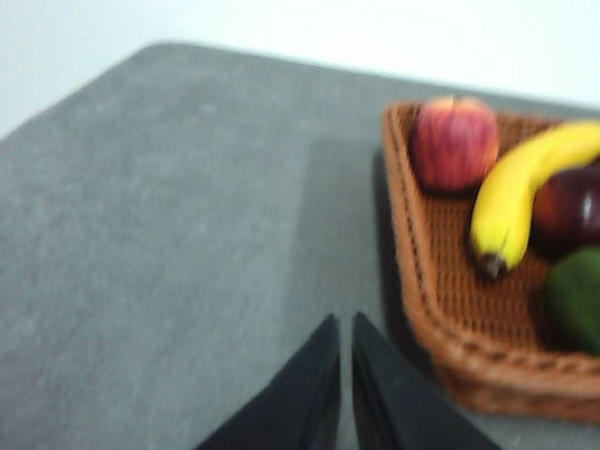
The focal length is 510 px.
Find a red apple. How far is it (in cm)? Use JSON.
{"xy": [456, 142], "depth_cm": 38.0}
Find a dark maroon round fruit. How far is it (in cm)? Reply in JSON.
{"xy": [583, 207], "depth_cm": 33.2}
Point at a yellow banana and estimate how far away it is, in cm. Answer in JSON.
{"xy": [525, 188], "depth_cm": 36.1}
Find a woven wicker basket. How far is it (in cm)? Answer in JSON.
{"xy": [428, 262], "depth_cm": 25.8}
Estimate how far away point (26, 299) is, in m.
0.275
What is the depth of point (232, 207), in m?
0.378
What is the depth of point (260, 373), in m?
0.255
